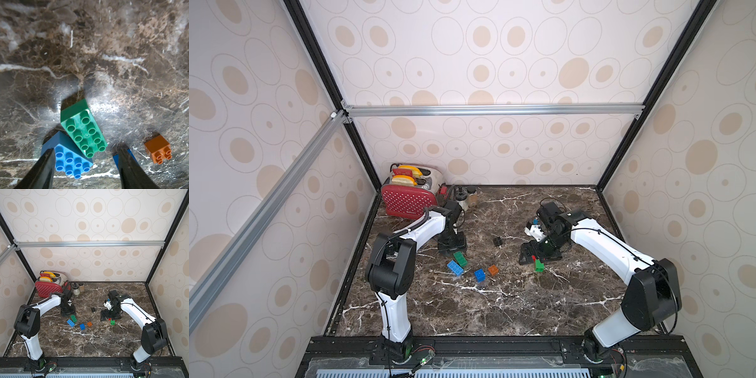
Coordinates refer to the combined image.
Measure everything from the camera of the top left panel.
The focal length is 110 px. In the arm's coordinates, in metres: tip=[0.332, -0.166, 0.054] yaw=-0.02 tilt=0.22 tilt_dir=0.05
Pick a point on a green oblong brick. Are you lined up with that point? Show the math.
Green oblong brick: at (83, 131)
Where the gripper would land: (81, 137)
Gap right in the image ≈ 0.002 m
Gap up in the image ≈ 0.005 m
Image right, in the arm's axes = (cos(yaw), sin(yaw)) = (cos(-0.02), sin(-0.02)) = (1.000, -0.020)
Image up, in the arm's axes = (-sin(yaw), cos(yaw)) = (0.020, 1.000)
Move = gap right × image right + gap up × image up = 0.002 × (1.000, -0.020) + 0.005 × (0.020, 1.000) = (0.002, 0.005) m
Target = tip + move = (0.332, -0.166) + (0.002, 0.005) = (0.334, -0.161) m
Length of the move = √(0.002² + 0.005²) = 0.005 m
Lined up (within 0.02 m)? 0.005 < 0.02, so yes
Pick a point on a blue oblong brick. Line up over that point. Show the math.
Blue oblong brick: at (71, 161)
Where the gripper would land: (81, 137)
Gap right in the image ≈ -0.013 m
Gap up in the image ≈ -0.034 m
Image right, in the arm's axes = (cos(yaw), sin(yaw)) = (cos(-0.02), sin(-0.02)) = (1.000, -0.020)
Image up, in the arm's axes = (-sin(yaw), cos(yaw)) = (0.020, 1.000)
Move = gap right × image right + gap up × image up = -0.013 × (1.000, -0.020) + (-0.034) × (0.020, 1.000) = (-0.014, -0.034) m
Target = tip + move = (0.332, -0.166) + (-0.014, -0.034) = (0.318, -0.200) m
Length of the move = √((-0.014)² + (-0.034)²) = 0.037 m
Already lined up (within 0.02 m)? 0.037 ≥ 0.02, so no
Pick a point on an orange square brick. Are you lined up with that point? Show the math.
Orange square brick: at (158, 149)
Where the gripper would land: (81, 137)
Gap right in the image ≈ 0.121 m
Gap up in the image ≈ -0.059 m
Image right, in the arm's axes = (cos(yaw), sin(yaw)) = (cos(-0.02), sin(-0.02)) = (1.000, -0.020)
Image up, in the arm's axes = (-sin(yaw), cos(yaw)) = (0.020, 1.000)
Move = gap right × image right + gap up × image up = 0.121 × (1.000, -0.020) + (-0.059) × (0.020, 1.000) = (0.120, -0.061) m
Target = tip + move = (0.332, -0.166) + (0.120, -0.061) = (0.452, -0.227) m
Length of the move = √(0.120² + (-0.061)²) = 0.135 m
Lined up (within 0.02 m)? 0.135 ≥ 0.02, so no
